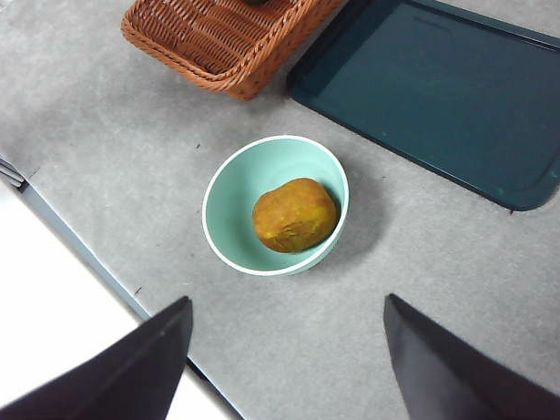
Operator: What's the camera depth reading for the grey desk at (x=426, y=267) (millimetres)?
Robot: 322
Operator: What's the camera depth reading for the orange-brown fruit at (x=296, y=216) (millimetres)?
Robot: 323
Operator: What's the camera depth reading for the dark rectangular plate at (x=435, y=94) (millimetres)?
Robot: 376
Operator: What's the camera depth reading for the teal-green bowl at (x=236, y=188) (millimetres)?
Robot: 368
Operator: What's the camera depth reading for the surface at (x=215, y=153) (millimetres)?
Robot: 429
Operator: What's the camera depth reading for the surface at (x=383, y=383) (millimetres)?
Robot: 299
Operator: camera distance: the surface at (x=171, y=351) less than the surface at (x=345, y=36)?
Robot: yes
